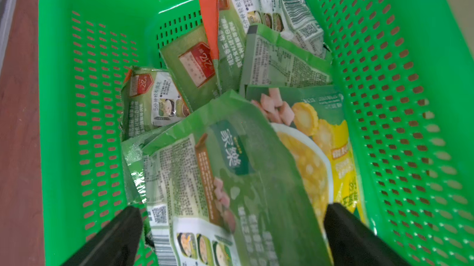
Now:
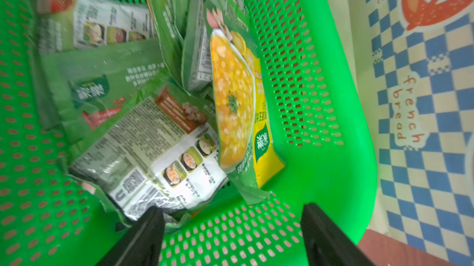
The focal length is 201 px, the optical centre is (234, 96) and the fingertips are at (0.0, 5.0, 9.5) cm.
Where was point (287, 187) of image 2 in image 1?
out of view
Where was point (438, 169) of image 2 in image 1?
out of view
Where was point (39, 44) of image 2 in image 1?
[129, 125]
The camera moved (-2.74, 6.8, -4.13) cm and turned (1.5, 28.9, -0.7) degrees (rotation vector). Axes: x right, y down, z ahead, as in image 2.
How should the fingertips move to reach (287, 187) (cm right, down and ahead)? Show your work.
Same point in image 1: out of view, so can't triangulate
Estimated depth ~ 21.8 cm
Right of the camera ~ 5.7 cm
Down from the camera ~ 9.2 cm
Offset = (right, down, depth) - fingertips = (5.7, 9.2, 21.8) - (0.0, 5.0, 9.5) = (5.7, 4.2, 12.3) cm
Between the fingers? no
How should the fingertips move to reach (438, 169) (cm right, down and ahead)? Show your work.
Same point in image 1: out of view, so can't triangulate
Estimated depth ~ 13.2 cm
Right of the camera ~ 13.4 cm
Down from the camera ~ 4.5 cm
Offset = (right, down, depth) - fingertips = (13.4, 4.5, 13.2) - (0.0, 5.0, 9.5) = (13.4, -0.5, 3.7) cm
Between the fingers? no
